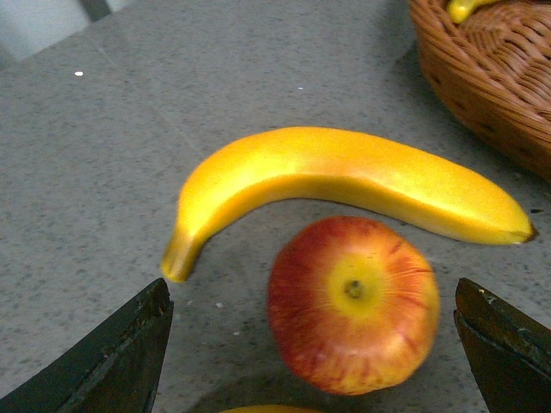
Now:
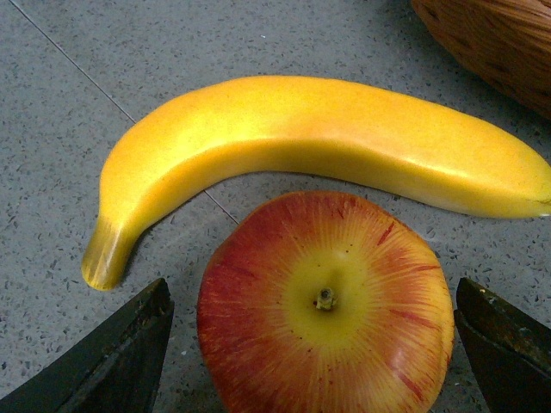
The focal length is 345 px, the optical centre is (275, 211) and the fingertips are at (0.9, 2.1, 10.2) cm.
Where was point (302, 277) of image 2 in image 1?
[341, 272]
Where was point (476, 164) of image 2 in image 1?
[464, 202]
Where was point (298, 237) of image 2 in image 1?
[337, 246]
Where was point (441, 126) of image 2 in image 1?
[438, 173]
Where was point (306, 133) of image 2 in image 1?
[338, 172]
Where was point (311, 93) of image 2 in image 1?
[342, 142]
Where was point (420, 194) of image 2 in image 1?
[422, 222]
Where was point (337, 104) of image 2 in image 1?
[361, 152]
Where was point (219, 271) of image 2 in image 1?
[285, 266]
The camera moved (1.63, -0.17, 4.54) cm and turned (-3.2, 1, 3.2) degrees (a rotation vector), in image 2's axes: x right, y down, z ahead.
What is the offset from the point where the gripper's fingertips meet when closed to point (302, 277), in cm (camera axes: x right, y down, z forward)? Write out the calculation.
Same point in image 1: (341, 272)
Lens distortion: small
Corrected for the turn = (341, 272) rotated by (3.2, -1, -3.2) degrees = (337, 249)
Disparity in x = 337 - 302 = 35 px
Pixels from centre = 337 - 275 = 62 px
Depth = (focal length * move right - pixels from centre * move ahead) / disparity = (345 * 1.63 - 62 * 4.54) / 35 = (562.35 - 281.48) / 35 = 280.87 / 35 = 8.0 cm
Right of the camera = (x - centre x) * depth / focal length = (302 - 275) * 8.0 / 345 = 0.6 cm
Down from the camera = (y - centre y) * depth / focal length = (277 - 211) * 8.0 / 345 = 1.5 cm
Offset = (right, down, depth) - fingertips = (0.6, 1.5, 8.0) - (0.9, 2.1, 10.2) = (-0.3, -0.6, -2.2) cm
Between the fingers? maybe
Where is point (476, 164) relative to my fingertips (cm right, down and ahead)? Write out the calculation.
Same point in image 1: (464, 202)
Lens distortion: small
Corrected for the turn = (464, 202) rotated by (3.2, -1, -3.2) degrees = (456, 173)
Disparity in x = 456 - 476 = -20 px
Pixels from centre = 456 - 275 = 181 px
Depth = (focal length * move right - pixels from centre * move ahead) / disparity = (345 * 1.63 - 181 * 4.54) / (-20) = (562.35 - 821.74) / (-20) = -259.39 / (-20) = 13.0 cm
Right of the camera = (x - centre x) * depth / focal length = (476 - 275) * 13.0 / 345 = 7.6 cm
Down from the camera = (y - centre y) * depth / focal length = (164 - 211) * 13.0 / 345 = -1.8 cm
Offset = (right, down, depth) - fingertips = (7.6, -1.8, 13.0) - (0.9, 2.1, 10.2) = (6.7, -3.9, 2.8) cm
Between the fingers? no
